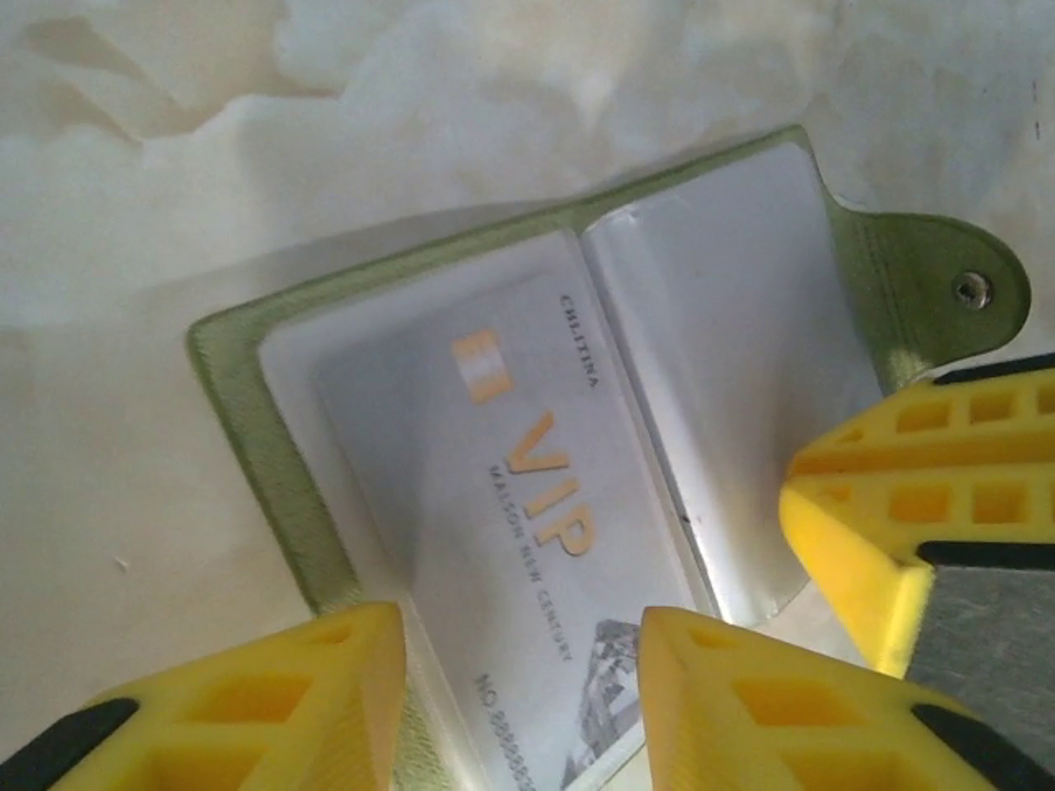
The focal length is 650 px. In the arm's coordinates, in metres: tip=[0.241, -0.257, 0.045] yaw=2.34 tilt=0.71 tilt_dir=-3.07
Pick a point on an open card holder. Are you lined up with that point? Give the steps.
Open card holder: pixel (248, 429)
Where the gripper would land if lowered straight down: (461, 605)
Error right in the image ≈ -0.034 m
Error up in the image ≈ 0.031 m
Image right, in the arm's axes = (cos(yaw), sin(yaw)) = (cos(2.34), sin(2.34)) = (-0.696, 0.718)
Image up, in the arm's axes = (-sin(yaw), cos(yaw)) = (-0.718, -0.696)
Move = error right × image right + error up × image up = -0.034 × (-0.696, 0.718) + 0.031 × (-0.718, -0.696) = (0.001, -0.046) m
New position = tip + move = (0.241, -0.257) + (0.001, -0.046) = (0.242, -0.303) m
Length of the move = √(0.001² + (-0.046)²) = 0.046 m
Lined up (within 0.02 m)? 0.046 ≥ 0.02, so no
